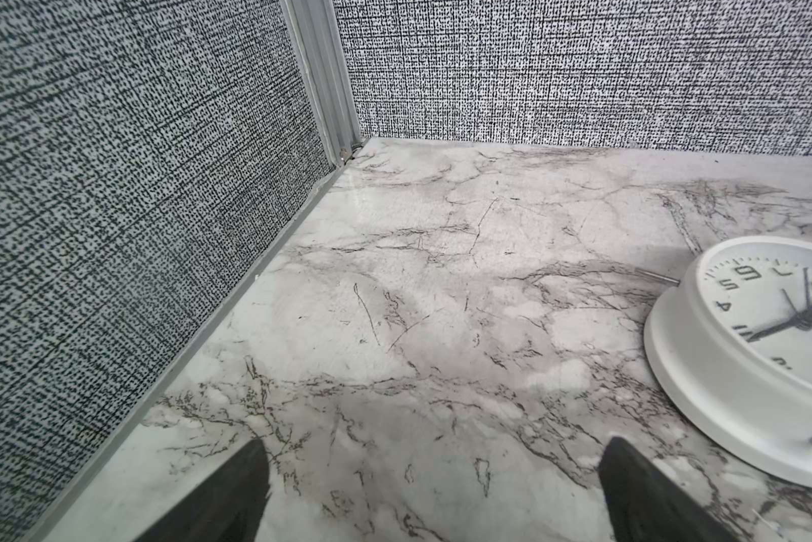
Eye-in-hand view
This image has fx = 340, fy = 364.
Is the clock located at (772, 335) within a radius of 10 inches around the gripper fingertips? Yes or no?
yes
